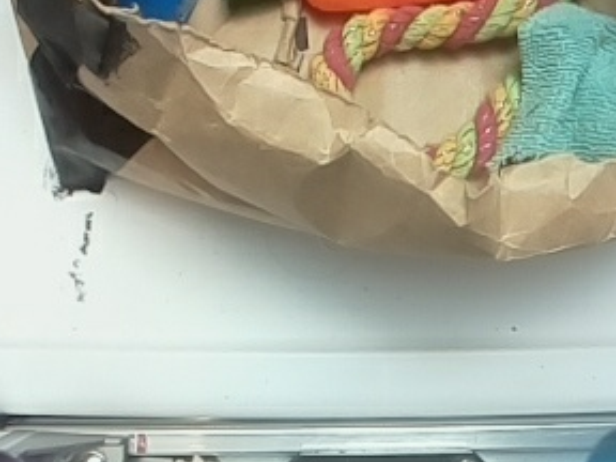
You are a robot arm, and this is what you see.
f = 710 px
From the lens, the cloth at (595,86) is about 26.1 cm away.
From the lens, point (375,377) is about 27.6 cm away.
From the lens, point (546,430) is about 27.7 cm away.
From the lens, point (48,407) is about 27.4 cm away.
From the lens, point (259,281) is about 27.9 cm away.
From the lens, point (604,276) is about 28.1 cm away.
